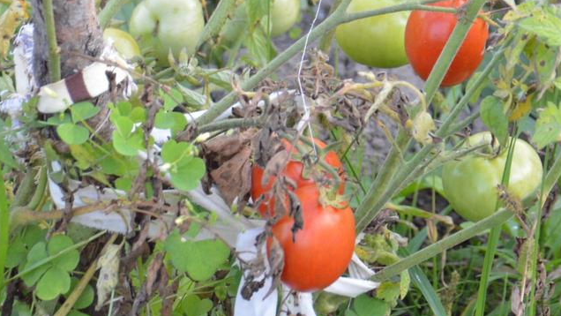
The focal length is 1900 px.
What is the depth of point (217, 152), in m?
1.079
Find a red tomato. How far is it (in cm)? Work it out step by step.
Location: (315, 243)
Edge pixels: (306, 289), (317, 186)
Apparent span = sqrt((317 - 306)**2 + (289 - 186)**2) = 104 px
Real span ~ 5.7 cm
Distance from the camera = focal length * real span / apparent span = 1900 * 5.7 / 104 = 104.1 cm
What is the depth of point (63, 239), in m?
1.123
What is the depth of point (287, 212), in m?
1.039
